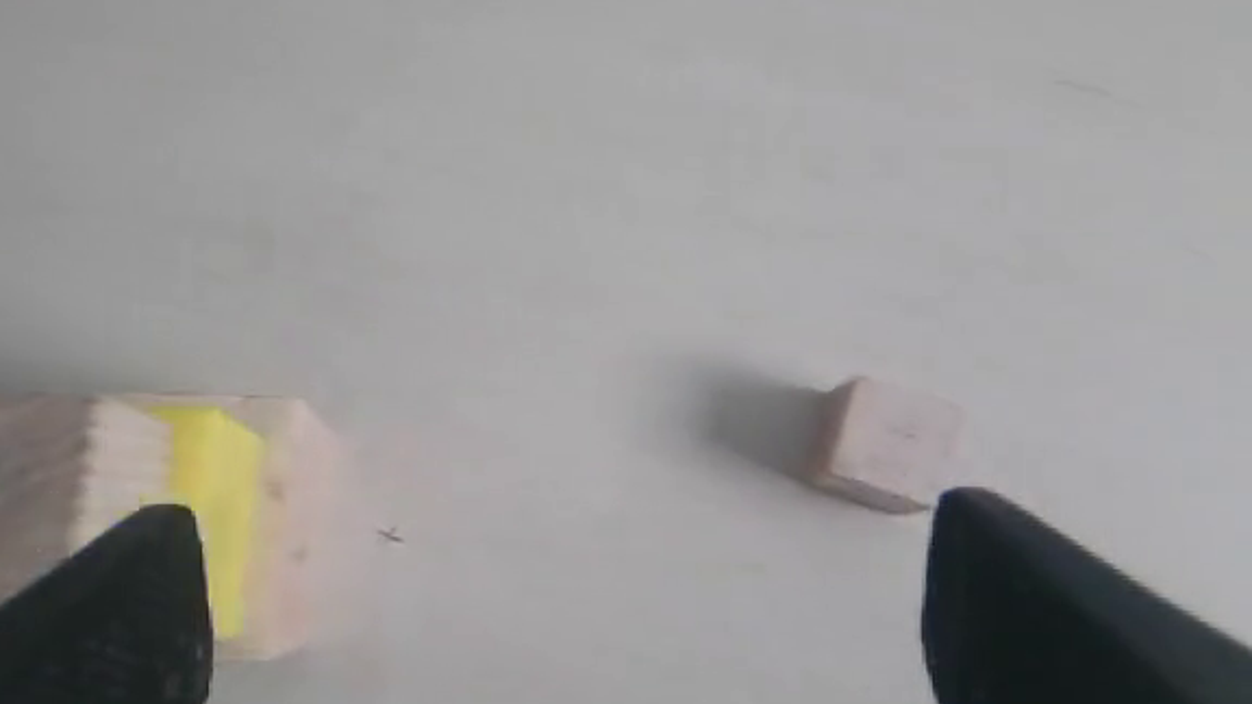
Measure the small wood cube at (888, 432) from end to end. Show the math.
True size ~ 4.6 cm
Edge pixels: (869, 505), (901, 388)
Apparent size = sqrt((901 - 869)**2 + (505 - 388)**2) = 121 px
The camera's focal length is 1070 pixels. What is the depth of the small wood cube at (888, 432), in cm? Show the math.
Depth = focal length * true size / apparent size = 1070 * 4.6 / 121 = 40.7 cm
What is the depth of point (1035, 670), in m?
0.097
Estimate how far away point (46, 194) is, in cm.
44.0
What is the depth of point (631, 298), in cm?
43.7
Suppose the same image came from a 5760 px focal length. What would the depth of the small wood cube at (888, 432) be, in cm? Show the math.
Depth = focal length * true size / apparent size = 5760 * 4.6 / 121 = 219.0 cm
